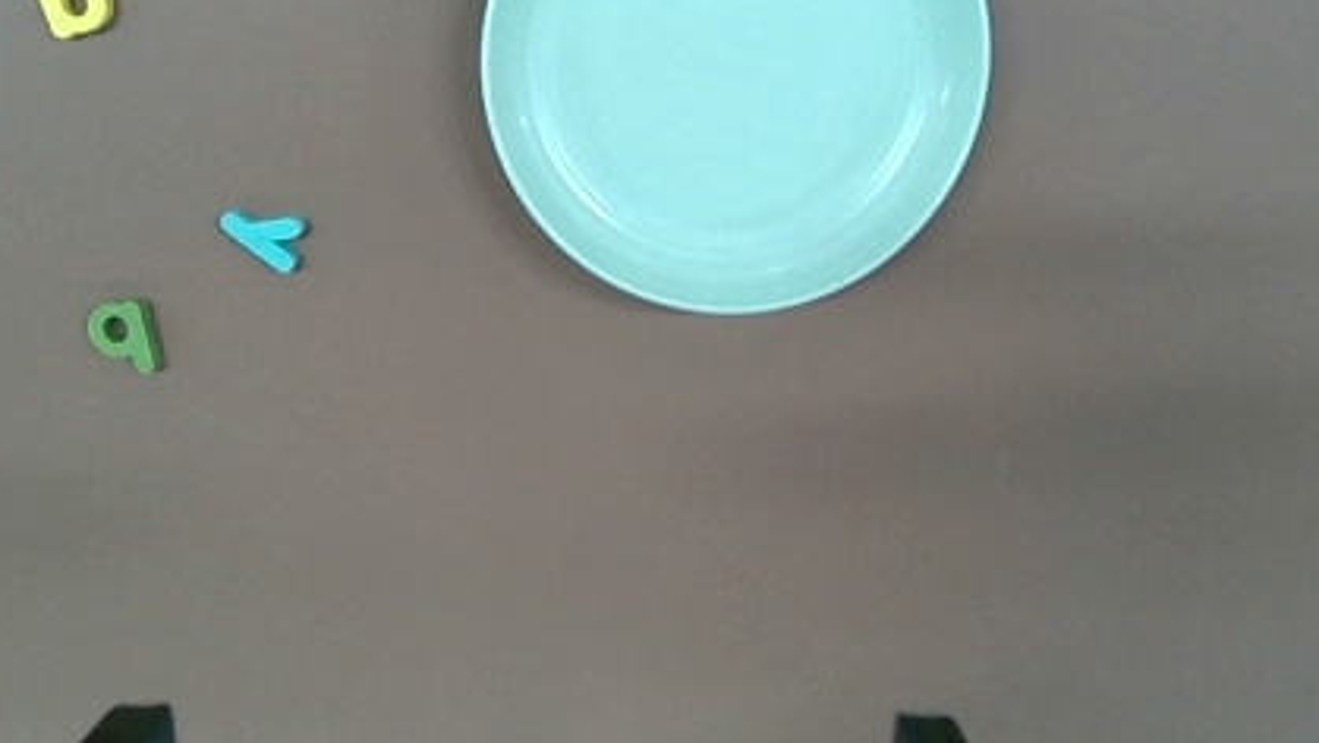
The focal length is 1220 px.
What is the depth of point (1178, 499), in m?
0.55
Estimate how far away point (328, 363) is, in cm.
52.7
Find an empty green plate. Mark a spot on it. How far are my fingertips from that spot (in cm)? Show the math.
Where the fingertips would meet: pixel (544, 741), depth ≈ 16.4 cm
Empty green plate: pixel (735, 55), depth ≈ 49.3 cm
Ahead = object depth - fingertip depth = 49.3 - 16.4 = 32.9 cm
Right of the fingertips ≈ 5.5 cm
Down from the fingertips ≈ -15.8 cm
Total distance = √(ahead² + right² + down²) = √(32.9² + 5.5² + (-15.8)²) = 36.9 cm
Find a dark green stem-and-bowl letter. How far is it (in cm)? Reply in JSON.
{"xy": [127, 332], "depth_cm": 52.0}
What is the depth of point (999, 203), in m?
0.52
